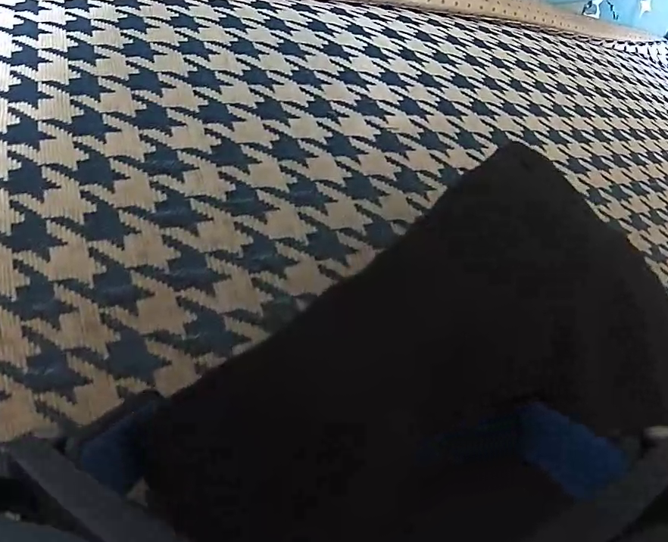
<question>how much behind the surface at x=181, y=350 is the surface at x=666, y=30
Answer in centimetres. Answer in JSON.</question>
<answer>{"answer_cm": 39.6}</answer>
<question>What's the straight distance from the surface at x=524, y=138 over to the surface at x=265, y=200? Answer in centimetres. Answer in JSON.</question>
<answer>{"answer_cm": 16.3}</answer>
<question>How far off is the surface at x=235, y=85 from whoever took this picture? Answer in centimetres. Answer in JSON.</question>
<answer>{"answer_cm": 22.6}</answer>
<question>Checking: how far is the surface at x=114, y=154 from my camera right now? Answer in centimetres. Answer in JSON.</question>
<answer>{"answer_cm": 18.4}</answer>
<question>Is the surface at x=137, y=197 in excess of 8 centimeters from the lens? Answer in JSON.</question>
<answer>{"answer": true}</answer>
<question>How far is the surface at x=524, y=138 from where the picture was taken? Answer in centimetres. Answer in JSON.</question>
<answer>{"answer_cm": 28.8}</answer>
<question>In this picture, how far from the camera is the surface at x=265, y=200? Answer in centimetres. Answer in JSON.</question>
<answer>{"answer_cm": 19.8}</answer>
